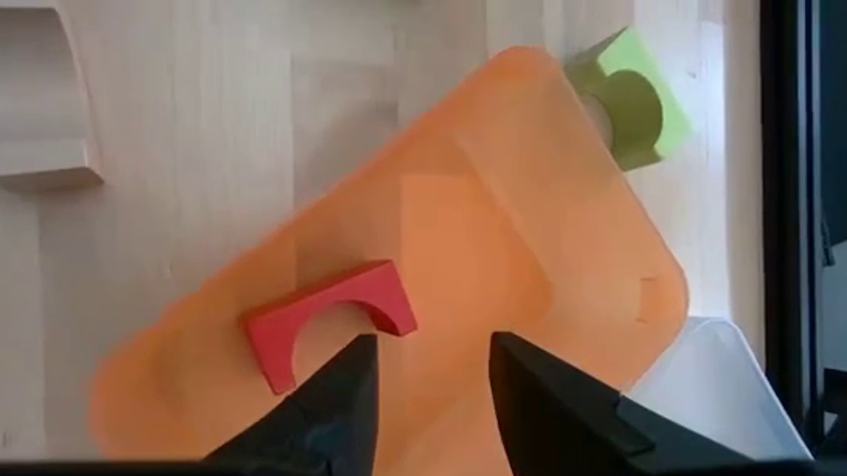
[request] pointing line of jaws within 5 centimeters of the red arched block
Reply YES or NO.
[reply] YES
